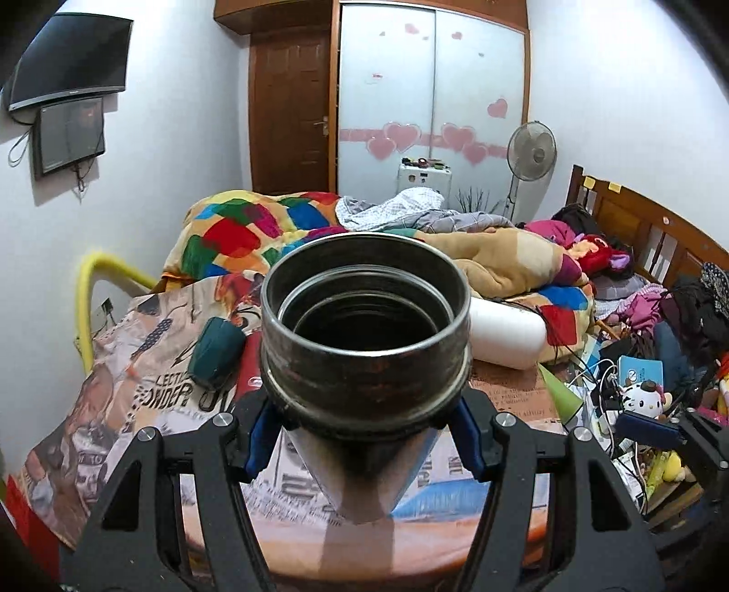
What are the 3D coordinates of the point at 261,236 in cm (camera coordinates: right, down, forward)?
(-31.2, -17.3, 79.7)

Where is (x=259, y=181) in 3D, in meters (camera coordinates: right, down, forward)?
(-1.088, -1.167, 2.596)

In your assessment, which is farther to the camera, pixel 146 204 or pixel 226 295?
pixel 146 204

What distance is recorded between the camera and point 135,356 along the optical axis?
0.412 metres

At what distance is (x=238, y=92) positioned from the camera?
80.20 inches

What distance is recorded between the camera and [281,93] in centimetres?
209.7

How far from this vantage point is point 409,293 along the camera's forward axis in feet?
0.358

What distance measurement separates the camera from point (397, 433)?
71 mm

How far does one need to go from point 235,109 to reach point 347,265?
9.602 feet

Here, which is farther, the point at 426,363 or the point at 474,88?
the point at 474,88

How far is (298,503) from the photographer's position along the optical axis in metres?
0.220

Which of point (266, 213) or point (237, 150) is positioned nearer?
point (266, 213)

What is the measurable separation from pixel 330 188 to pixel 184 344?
178.5cm

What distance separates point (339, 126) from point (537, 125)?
1.409 meters

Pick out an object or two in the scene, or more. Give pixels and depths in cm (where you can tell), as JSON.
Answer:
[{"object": "black steel cup", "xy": [365, 346]}, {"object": "dark green cup", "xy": [214, 349], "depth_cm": 31.8}, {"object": "newspaper-print table", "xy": [137, 392], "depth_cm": 35.4}]

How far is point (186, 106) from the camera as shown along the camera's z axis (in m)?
1.327

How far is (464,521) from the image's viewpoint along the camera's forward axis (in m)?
0.200

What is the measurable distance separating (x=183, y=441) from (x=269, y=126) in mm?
2920
